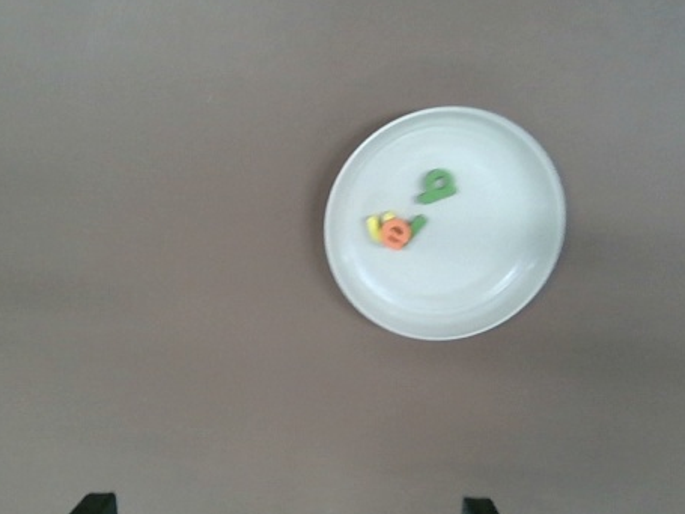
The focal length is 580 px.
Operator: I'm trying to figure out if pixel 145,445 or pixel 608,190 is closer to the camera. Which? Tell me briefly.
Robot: Pixel 608,190, I think.
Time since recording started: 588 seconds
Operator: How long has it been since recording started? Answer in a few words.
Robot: 588 seconds
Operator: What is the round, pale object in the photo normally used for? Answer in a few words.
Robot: Serving or eating food
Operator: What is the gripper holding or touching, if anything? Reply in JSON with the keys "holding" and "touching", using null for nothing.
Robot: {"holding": null, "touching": null}
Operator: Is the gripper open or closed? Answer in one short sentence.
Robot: The gripper is open.
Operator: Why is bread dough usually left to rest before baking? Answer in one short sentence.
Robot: It is left to rest so the yeast can make it rise.
